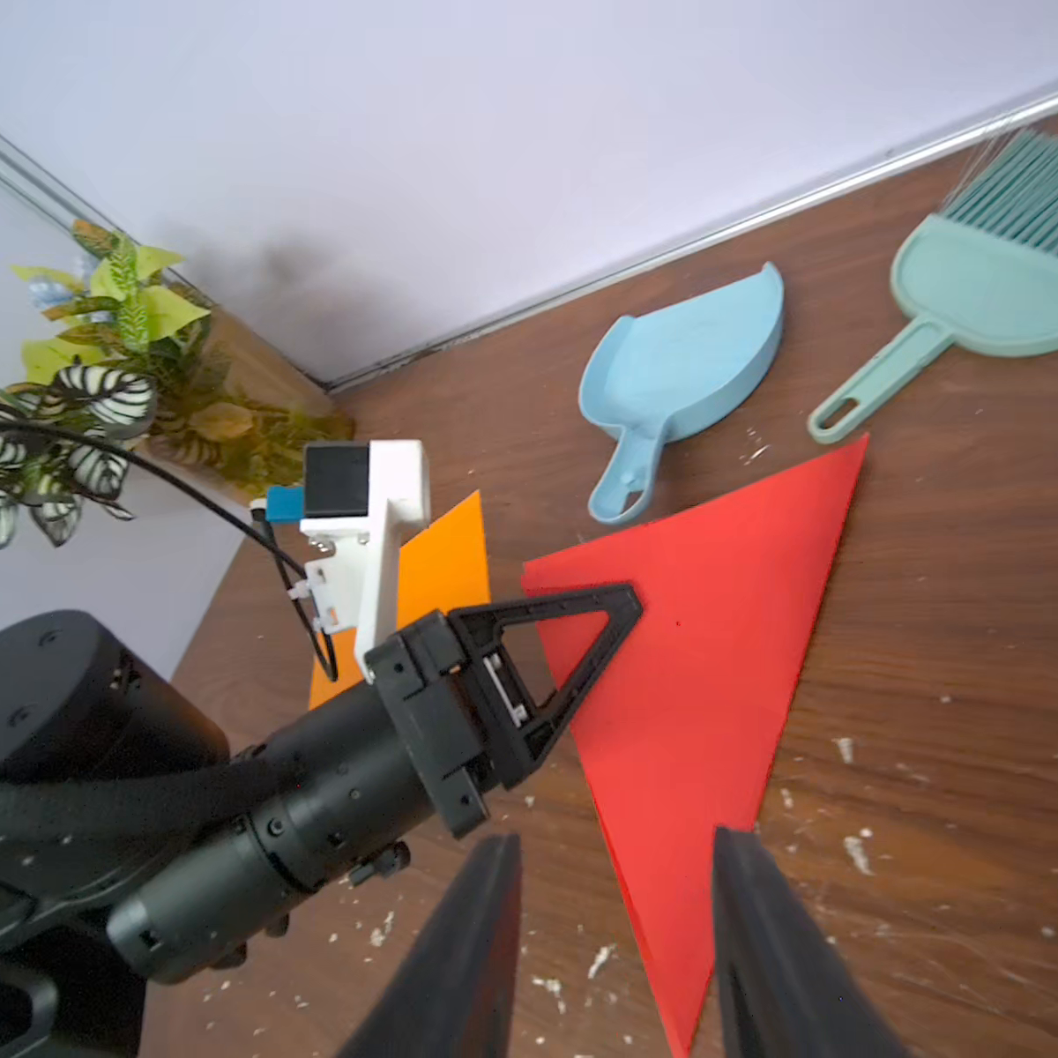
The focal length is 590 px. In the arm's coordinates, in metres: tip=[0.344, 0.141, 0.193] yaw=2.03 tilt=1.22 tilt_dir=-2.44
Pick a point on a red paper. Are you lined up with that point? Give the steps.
Red paper: pixel (678, 725)
Where the gripper would land if lowered vertically: (871, 967)
Offset right in the image ≈ -0.051 m
Offset up in the image ≈ 0.082 m
Image right, in the arm's axes = (cos(yaw), sin(yaw)) = (cos(2.03), sin(2.03)) = (-0.443, 0.896)
Image up, in the arm's axes = (-sin(yaw), cos(yaw)) = (-0.896, -0.443)
Move = offset right · image right + offset up · image up = -0.051 · (-0.443, 0.896) + 0.082 · (-0.896, -0.443) = (-0.051, -0.082) m
New position = tip + move = (0.344, 0.141) + (-0.051, -0.082) = (0.293, 0.059) m
Length of the move = √((-0.051)² + (-0.082)²) = 0.097 m
Lined up (within 0.02 m)? 0.097 ≥ 0.02, so no
